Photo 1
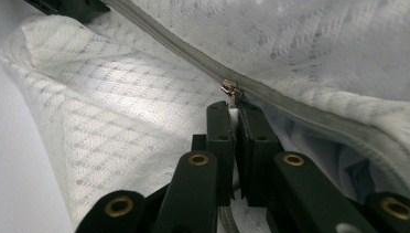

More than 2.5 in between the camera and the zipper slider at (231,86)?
Yes
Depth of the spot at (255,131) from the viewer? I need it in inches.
3.2 in
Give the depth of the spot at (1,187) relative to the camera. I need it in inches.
4.2 in
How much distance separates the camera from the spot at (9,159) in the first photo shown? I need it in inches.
4.3 in
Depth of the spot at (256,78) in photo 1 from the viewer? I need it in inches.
4.2 in
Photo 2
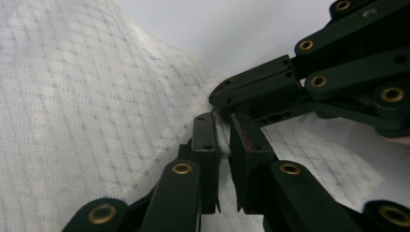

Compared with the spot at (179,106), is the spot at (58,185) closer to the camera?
Yes
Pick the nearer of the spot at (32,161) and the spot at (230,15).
The spot at (32,161)
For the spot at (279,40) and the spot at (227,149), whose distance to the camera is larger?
The spot at (279,40)
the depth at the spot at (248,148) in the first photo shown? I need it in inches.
3.1 in
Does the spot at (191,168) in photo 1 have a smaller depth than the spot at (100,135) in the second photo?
Yes
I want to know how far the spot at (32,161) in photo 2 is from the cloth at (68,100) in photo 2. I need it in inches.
1.2 in
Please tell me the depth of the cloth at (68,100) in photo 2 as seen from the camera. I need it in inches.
4.4 in
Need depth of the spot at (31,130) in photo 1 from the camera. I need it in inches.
4.5 in
